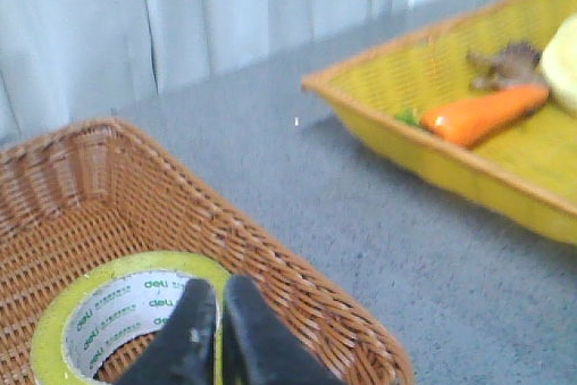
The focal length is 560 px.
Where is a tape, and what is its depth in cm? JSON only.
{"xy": [124, 299], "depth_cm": 31.8}
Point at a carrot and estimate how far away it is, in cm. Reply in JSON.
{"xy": [461, 122], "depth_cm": 45.2}
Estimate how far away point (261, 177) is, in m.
0.494
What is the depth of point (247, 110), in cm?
60.5
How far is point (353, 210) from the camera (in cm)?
44.1
